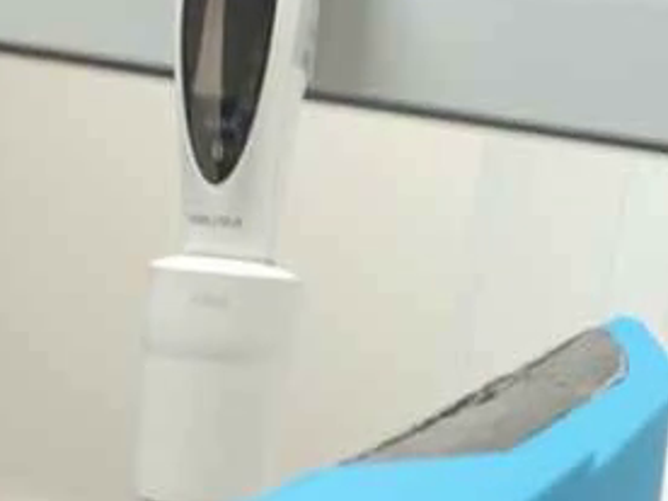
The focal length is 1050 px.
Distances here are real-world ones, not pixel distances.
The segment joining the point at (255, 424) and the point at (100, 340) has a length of 95.8 cm.
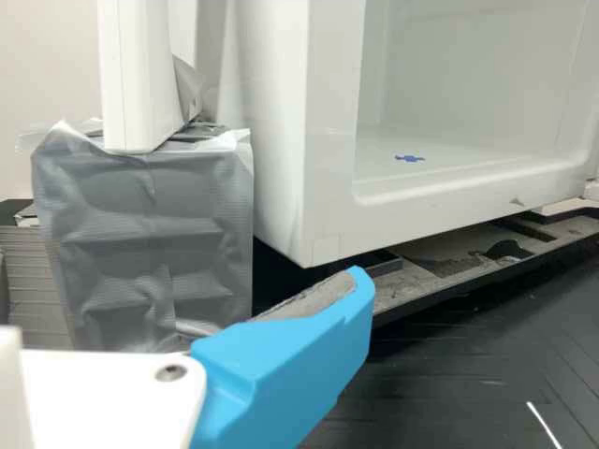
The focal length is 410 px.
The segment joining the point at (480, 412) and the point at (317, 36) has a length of 20.1 cm.
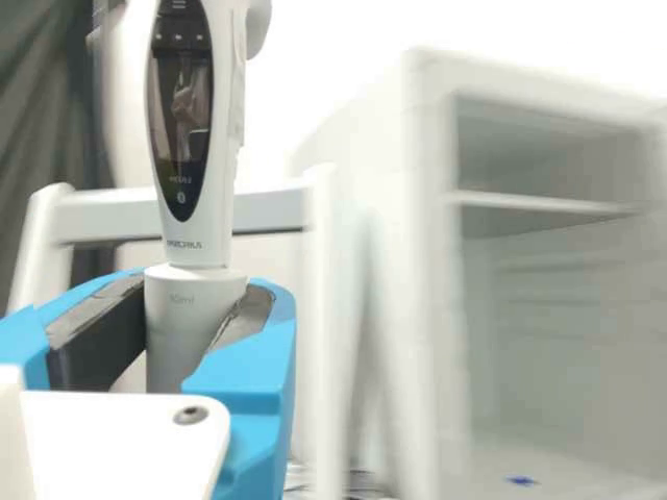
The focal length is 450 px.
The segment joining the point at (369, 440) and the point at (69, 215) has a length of 36.0 cm.
